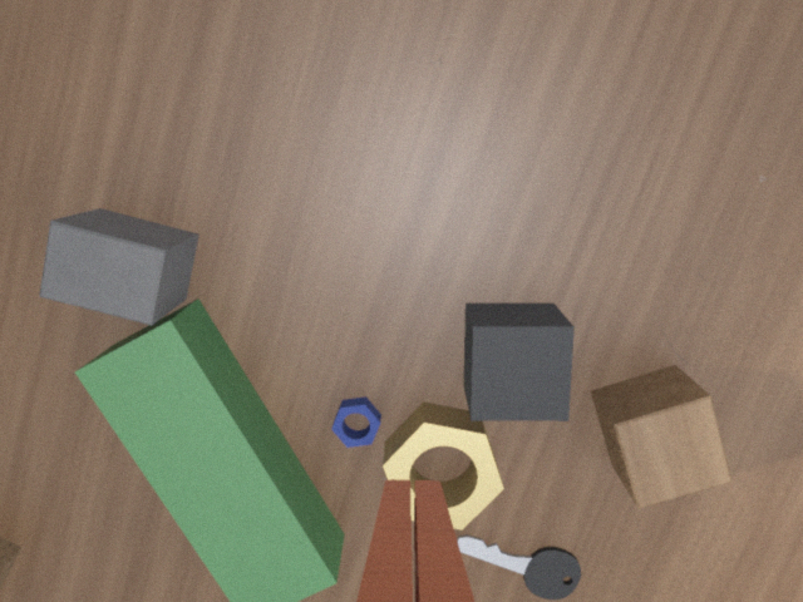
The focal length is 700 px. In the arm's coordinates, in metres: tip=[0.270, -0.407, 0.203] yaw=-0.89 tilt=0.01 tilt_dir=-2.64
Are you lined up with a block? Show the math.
Block: pixel (517, 361)
Spot straight below the gripper: (410, 316)
Error right in the picture ≈ 0.035 m
Error up in the picture ≈ -0.005 m
Picture right, in the arm's axes = (cos(yaw), sin(yaw)) = (cos(-0.89), sin(-0.89)) = (0.629, -0.777)
Picture up, in the arm's axes = (-sin(yaw), cos(yaw)) = (0.777, 0.629)
Move = error right × picture right + error up × picture up = 0.035 × (0.629, -0.777) + (-0.005) × (0.777, 0.629) = (0.018, -0.030) m
Target = tip + move = (0.270, -0.407) + (0.018, -0.030) = (0.288, -0.437) m
Length of the move = √(0.018² + (-0.030)²) = 0.035 m
Lined up (within 0.02 m)? 0.035 ≥ 0.02, so no
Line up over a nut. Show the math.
Nut: pixel (448, 432)
Spot straight below the gripper: (410, 316)
Error right in the picture ≈ 0.014 m
Error up in the picture ≈ -0.036 m
Picture right, in the arm's axes = (cos(yaw), sin(yaw)) = (cos(-0.89), sin(-0.89)) = (0.629, -0.777)
Picture up, in the arm's axes = (-sin(yaw), cos(yaw)) = (0.777, 0.629)
Move = error right × picture right + error up × picture up = 0.014 × (0.629, -0.777) + (-0.036) × (0.777, 0.629) = (-0.019, -0.034) m
Target = tip + move = (0.270, -0.407) + (-0.019, -0.034) = (0.251, -0.441) m
Length of the move = √((-0.019)² + (-0.034)²) = 0.039 m
Lined up already (within 0.02 m)? 0.039 ≥ 0.02, so no
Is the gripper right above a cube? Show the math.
Cube: pixel (661, 435)
Spot straight below the gripper: (410, 316)
Error right in the picture ≈ 0.085 m
Error up in the picture ≈ -0.029 m
Picture right, in the arm's axes = (cos(yaw), sin(yaw)) = (cos(-0.89), sin(-0.89)) = (0.629, -0.777)
Picture up, in the arm's axes = (-sin(yaw), cos(yaw)) = (0.777, 0.629)
Move = error right × picture right + error up × picture up = 0.085 × (0.629, -0.777) + (-0.029) × (0.777, 0.629) = (0.031, -0.084) m
Target = tip + move = (0.270, -0.407) + (0.031, -0.084) = (0.301, -0.491) m
Length of the move = √(0.031² + (-0.084)²) = 0.090 m
Lined up (within 0.02 m)? 0.090 ≥ 0.02, so no
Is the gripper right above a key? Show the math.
Key: pixel (533, 567)
Spot straight below the gripper: (410, 316)
Error right in the picture ≈ 0.053 m
Error up in the picture ≈ -0.101 m
Picture right, in the arm's axes = (cos(yaw), sin(yaw)) = (cos(-0.89), sin(-0.89)) = (0.629, -0.777)
Picture up, in the arm's axes = (-sin(yaw), cos(yaw)) = (0.777, 0.629)
Move = error right × picture right + error up × picture up = 0.053 × (0.629, -0.777) + (-0.101) × (0.777, 0.629) = (-0.045, -0.105) m
Target = tip + move = (0.270, -0.407) + (-0.045, -0.105) = (0.225, -0.512) m
Length of the move = √((-0.045)² + (-0.105)²) = 0.114 m
Lined up (within 0.02 m)? 0.114 ≥ 0.02, so no
